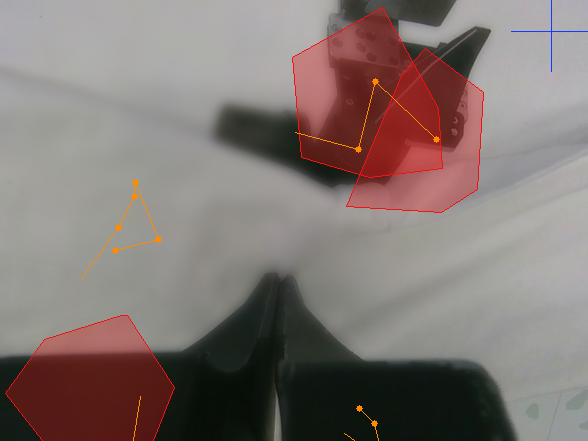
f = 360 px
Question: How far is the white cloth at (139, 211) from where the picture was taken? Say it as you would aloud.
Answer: Fifteen centimetres

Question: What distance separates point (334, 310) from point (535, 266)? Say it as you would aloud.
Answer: Nine centimetres

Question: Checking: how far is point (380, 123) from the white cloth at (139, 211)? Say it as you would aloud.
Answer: Eleven centimetres

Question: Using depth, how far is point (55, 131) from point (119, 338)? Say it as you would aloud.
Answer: Nine centimetres

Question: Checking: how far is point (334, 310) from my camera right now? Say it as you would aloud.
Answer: Seventeen centimetres

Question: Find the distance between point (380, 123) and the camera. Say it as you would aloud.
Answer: Fifteen centimetres

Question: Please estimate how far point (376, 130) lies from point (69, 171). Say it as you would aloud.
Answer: Thirteen centimetres

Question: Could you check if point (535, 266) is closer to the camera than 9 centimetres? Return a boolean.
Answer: False

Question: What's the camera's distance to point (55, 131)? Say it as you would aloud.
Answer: Fourteen centimetres

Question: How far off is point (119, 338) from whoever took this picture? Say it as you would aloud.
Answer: Sixteen centimetres

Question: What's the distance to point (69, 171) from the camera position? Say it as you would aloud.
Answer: Fourteen centimetres

